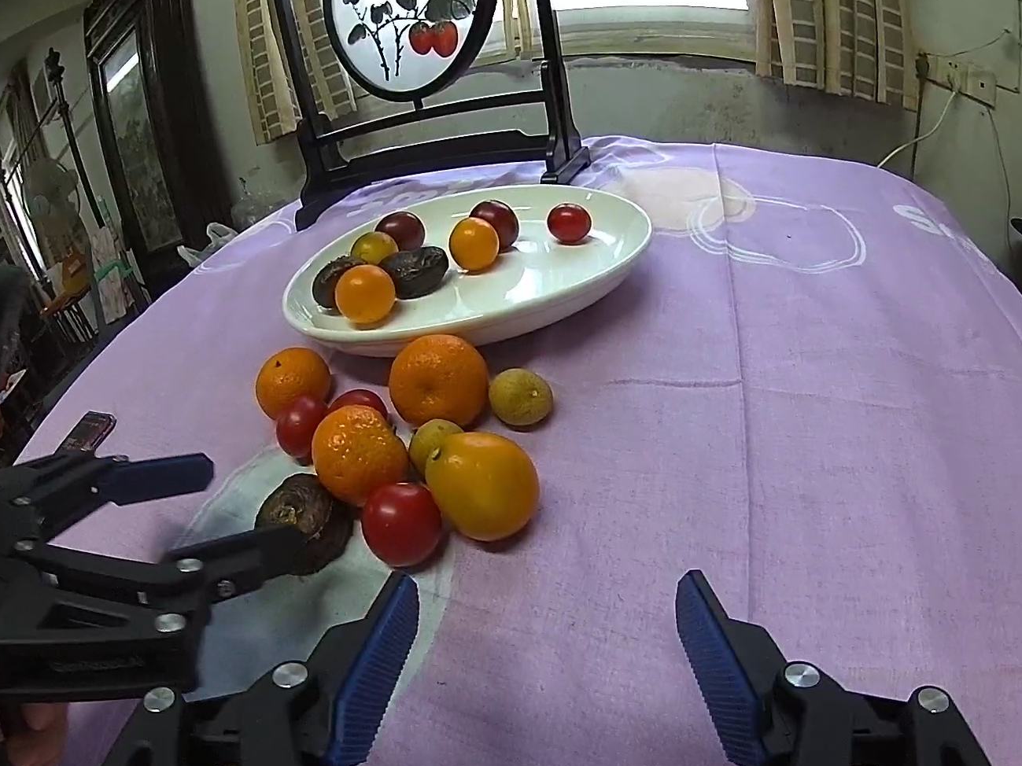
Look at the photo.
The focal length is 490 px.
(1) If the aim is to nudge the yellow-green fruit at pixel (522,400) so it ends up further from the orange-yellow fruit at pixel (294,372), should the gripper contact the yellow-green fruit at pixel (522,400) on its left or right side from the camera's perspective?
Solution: left
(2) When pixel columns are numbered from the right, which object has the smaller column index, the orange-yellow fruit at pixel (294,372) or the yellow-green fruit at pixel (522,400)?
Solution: the yellow-green fruit
